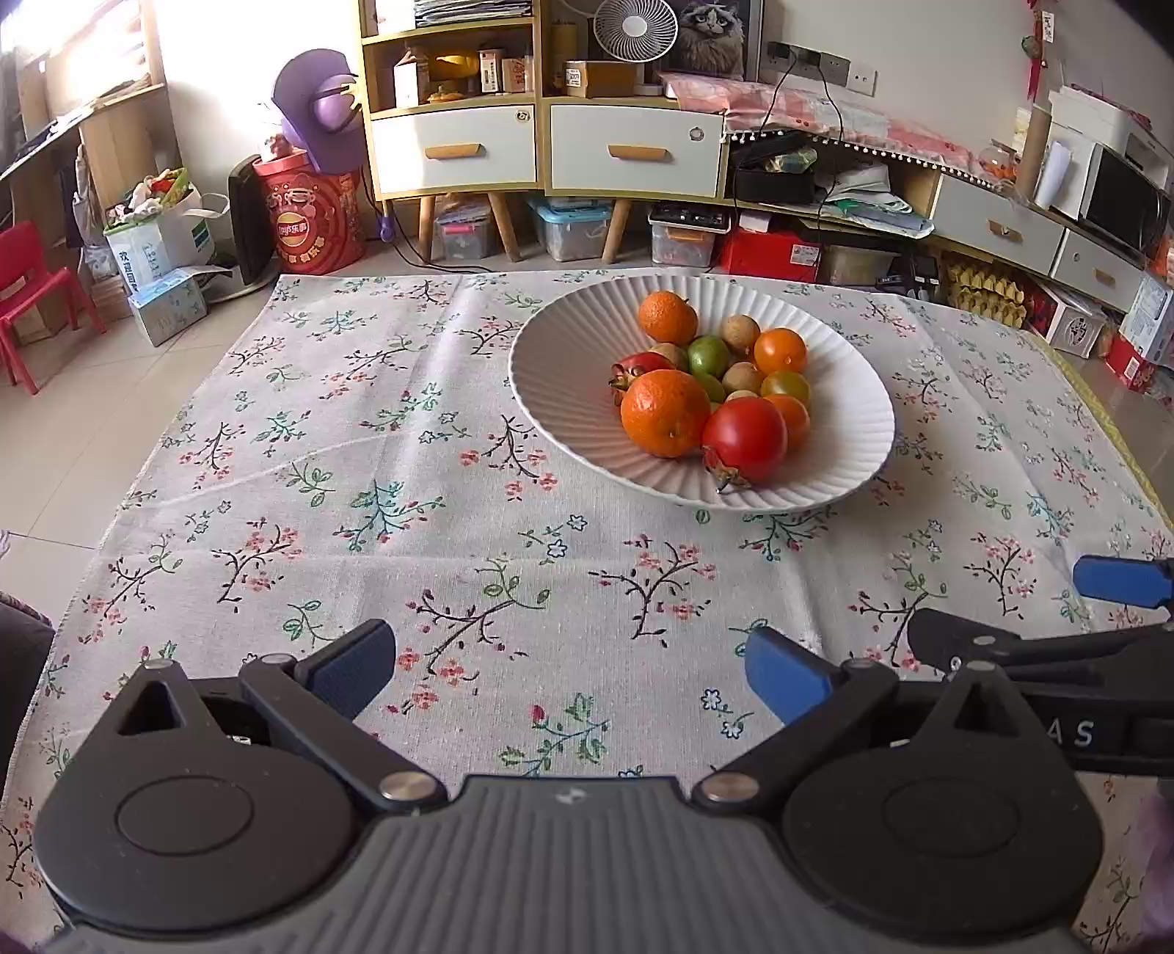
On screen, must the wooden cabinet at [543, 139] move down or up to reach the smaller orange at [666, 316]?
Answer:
down
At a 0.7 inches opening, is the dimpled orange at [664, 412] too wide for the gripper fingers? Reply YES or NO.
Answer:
YES
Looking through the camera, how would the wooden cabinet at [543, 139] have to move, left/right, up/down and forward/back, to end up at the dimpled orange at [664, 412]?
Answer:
right: 3.8 inches / down: 28.2 inches / back: 28.4 inches
